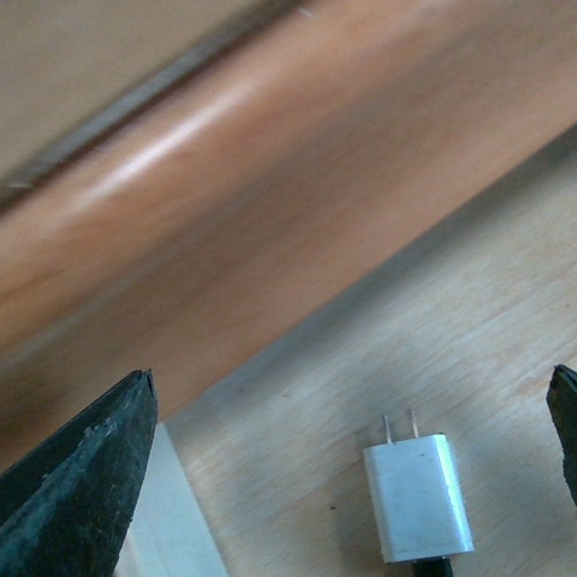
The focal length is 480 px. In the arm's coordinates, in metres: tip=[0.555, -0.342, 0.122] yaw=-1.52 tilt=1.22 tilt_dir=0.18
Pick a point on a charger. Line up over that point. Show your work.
Charger: at (417, 499)
Where the gripper would land: (419, 534)
Offset right in the image ≈ 0.002 m
Offset up in the image ≈ 0.013 m
Image right, in the arm's axes = (cos(yaw), sin(yaw)) = (cos(-1.52), sin(-1.52)) = (0.051, -0.999)
Image up, in the arm's axes = (-sin(yaw), cos(yaw)) = (0.999, 0.051)
Move = offset right * image right + offset up * image up = 0.002 * (0.051, -0.999) + 0.013 * (0.999, 0.051) = (0.013, -0.001) m
New position = tip + move = (0.555, -0.342) + (0.013, -0.001) = (0.568, -0.343) m
Distance to move = sqrt(0.013^2 + (-0.001)^2) = 0.013 m
Lined up before the move (within 0.02 m)? 0.013 < 0.02, so yes
